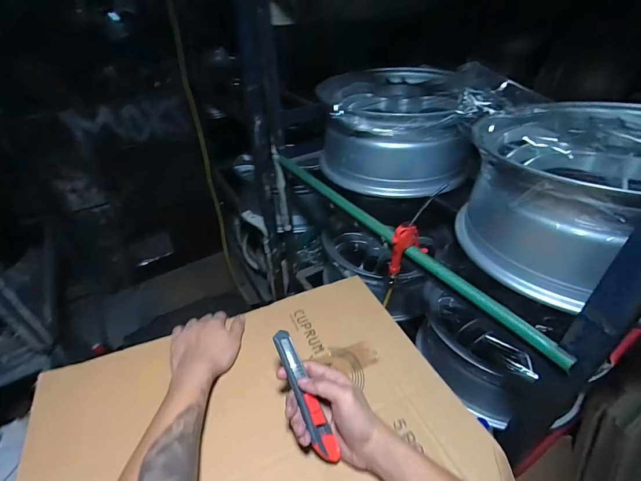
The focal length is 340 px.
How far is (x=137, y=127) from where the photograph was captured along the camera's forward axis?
6.723 ft

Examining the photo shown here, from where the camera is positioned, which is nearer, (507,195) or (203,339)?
(203,339)

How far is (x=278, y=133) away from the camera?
1.109 m

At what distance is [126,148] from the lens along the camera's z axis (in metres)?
2.062

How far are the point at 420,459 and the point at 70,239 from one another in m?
2.323

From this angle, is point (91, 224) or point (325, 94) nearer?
point (325, 94)

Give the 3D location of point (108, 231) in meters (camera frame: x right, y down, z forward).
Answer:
(-1.355, -0.057, 2.175)

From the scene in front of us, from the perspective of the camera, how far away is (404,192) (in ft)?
3.251

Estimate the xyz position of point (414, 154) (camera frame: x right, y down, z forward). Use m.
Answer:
(0.253, -0.233, 0.919)

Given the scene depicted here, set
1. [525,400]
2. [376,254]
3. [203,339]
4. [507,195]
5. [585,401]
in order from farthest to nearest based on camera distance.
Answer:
[376,254] → [585,401] → [525,400] → [507,195] → [203,339]

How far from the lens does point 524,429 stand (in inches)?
30.39

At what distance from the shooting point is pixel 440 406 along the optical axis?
464mm

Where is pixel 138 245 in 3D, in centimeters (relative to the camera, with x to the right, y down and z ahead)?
(-126.0, 3.4, 236.0)

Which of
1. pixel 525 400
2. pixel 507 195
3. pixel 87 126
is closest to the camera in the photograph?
pixel 507 195

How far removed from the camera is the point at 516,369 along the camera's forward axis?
809 millimetres

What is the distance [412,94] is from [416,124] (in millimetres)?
242

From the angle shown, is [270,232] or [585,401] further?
[270,232]

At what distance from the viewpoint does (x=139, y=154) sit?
2.142 metres

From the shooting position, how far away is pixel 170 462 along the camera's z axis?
35.0cm

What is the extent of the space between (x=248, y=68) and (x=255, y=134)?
20.6cm

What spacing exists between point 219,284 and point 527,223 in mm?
1902

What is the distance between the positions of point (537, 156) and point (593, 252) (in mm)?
173

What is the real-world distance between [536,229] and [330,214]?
87.8cm
